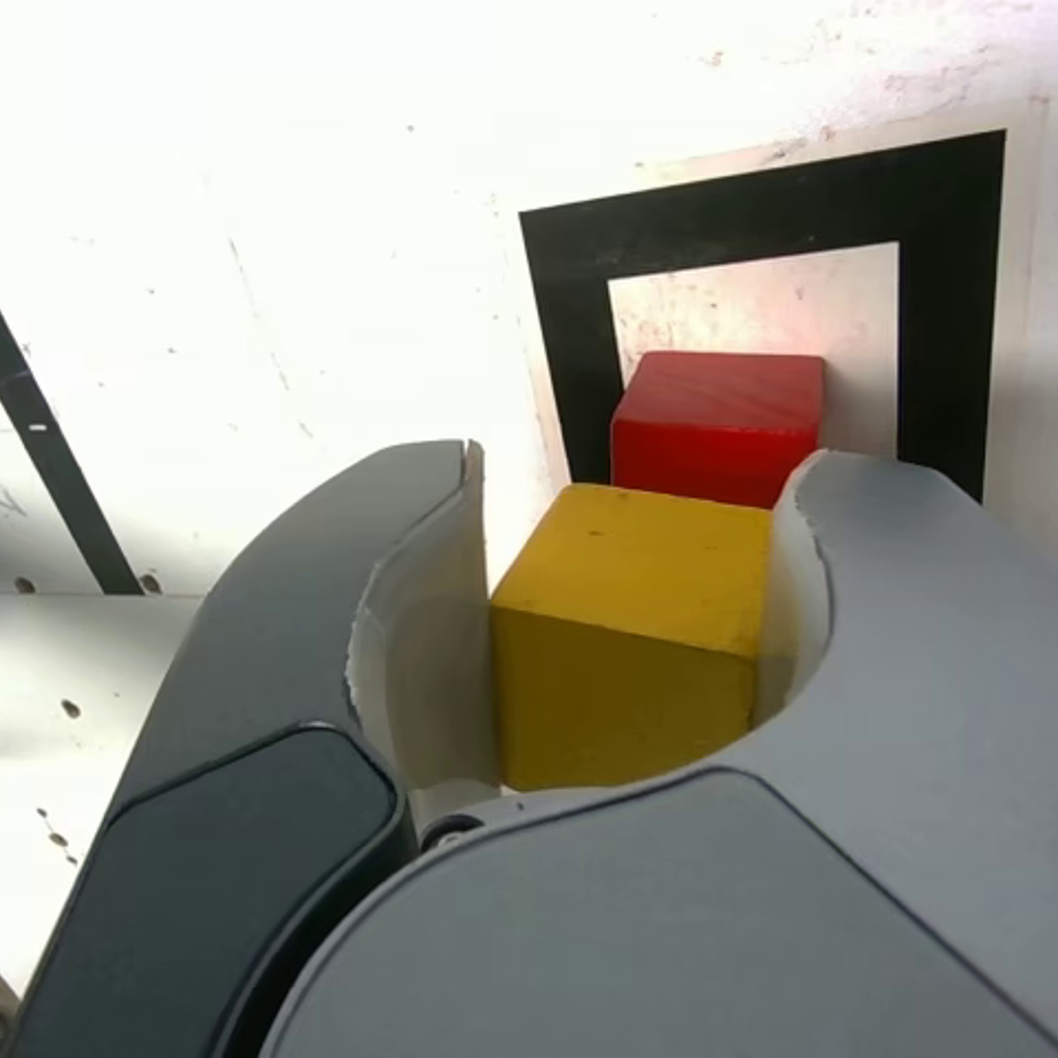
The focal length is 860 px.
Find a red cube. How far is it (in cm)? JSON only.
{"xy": [719, 428], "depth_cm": 16.9}
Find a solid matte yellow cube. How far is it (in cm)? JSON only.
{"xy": [611, 695], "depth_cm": 12.1}
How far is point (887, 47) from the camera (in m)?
0.159
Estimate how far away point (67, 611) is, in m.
0.335
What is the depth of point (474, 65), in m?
0.183
